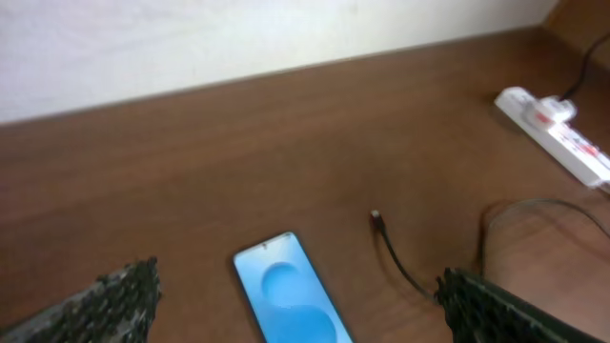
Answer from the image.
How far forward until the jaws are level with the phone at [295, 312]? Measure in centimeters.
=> Roughly 13.8 centimeters ahead of the tips.
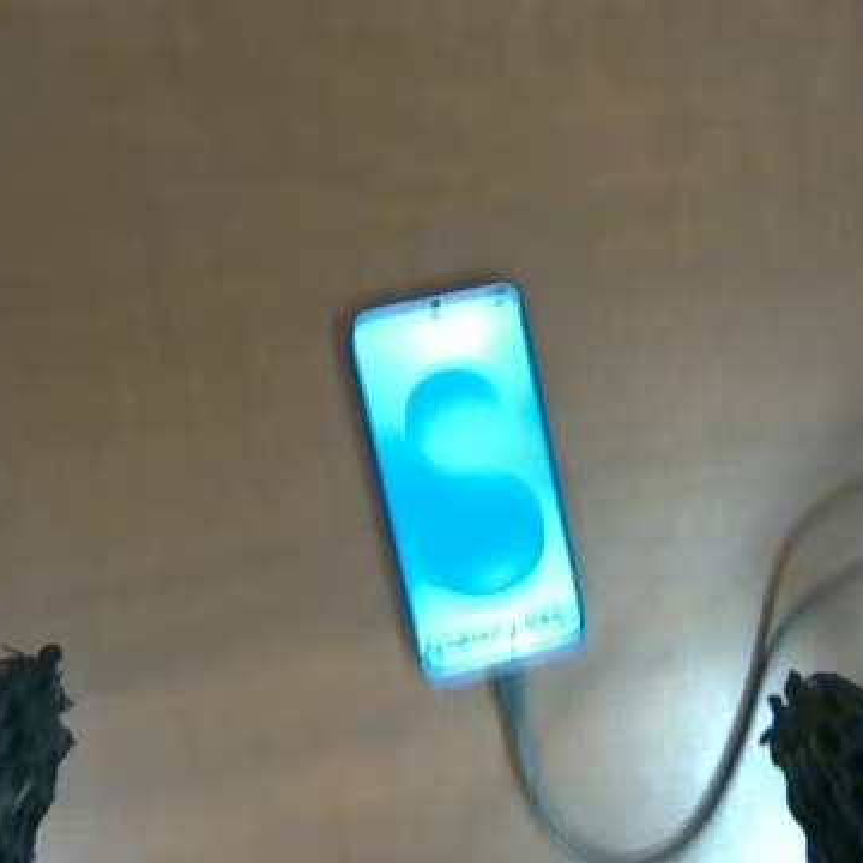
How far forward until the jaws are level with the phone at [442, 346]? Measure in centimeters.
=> Roughly 23.2 centimeters ahead of the tips.
